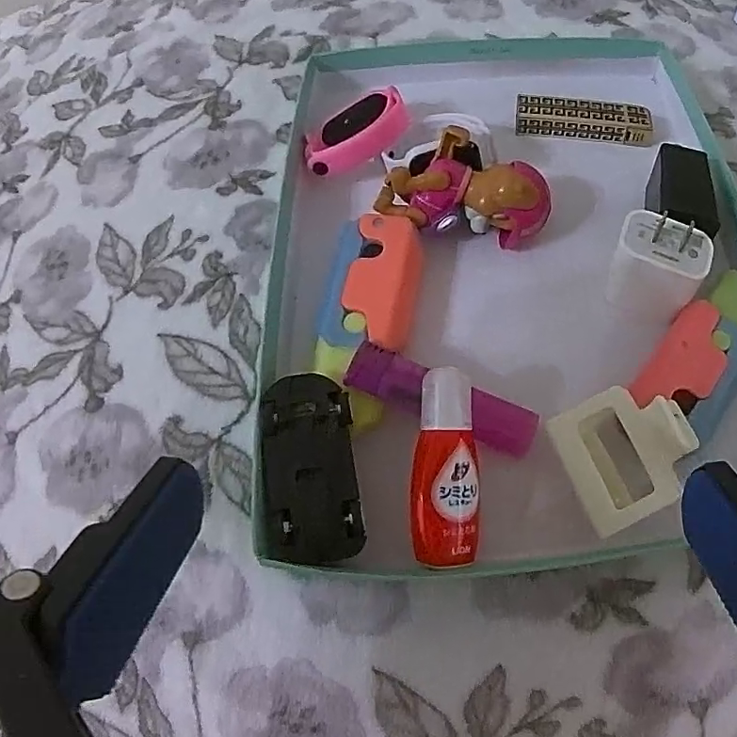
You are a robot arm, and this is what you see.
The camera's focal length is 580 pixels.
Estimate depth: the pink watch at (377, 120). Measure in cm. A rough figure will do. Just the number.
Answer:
32
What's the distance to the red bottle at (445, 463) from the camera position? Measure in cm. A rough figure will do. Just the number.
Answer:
20
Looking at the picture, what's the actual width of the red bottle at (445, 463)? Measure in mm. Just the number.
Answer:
24
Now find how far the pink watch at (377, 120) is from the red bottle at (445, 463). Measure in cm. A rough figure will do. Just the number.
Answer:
20
